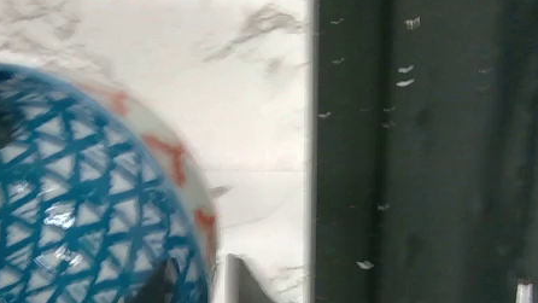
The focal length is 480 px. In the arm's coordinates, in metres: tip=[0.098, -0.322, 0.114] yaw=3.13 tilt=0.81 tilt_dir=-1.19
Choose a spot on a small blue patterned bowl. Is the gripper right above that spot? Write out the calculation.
Small blue patterned bowl: pixel (48, 228)
Where the gripper would land: (201, 268)
Error right in the image ≈ -0.077 m
Error up in the image ≈ 0.004 m
Image right, in the arm's axes = (cos(yaw), sin(yaw)) = (cos(3.13), sin(3.13)) = (-1.000, 0.012)
Image up, in the arm's axes = (-sin(yaw), cos(yaw)) = (-0.012, -1.000)
Move = error right · image right + error up · image up = -0.077 · (-1.000, 0.012) + 0.004 · (-0.012, -1.000) = (0.077, -0.005) m
Target = tip + move = (0.098, -0.322) + (0.077, -0.005) = (0.175, -0.327) m
Distance to move = √(0.077² + (-0.005)²) = 0.077 m
Lined up (within 0.02 m)? 0.077 ≥ 0.02, so no
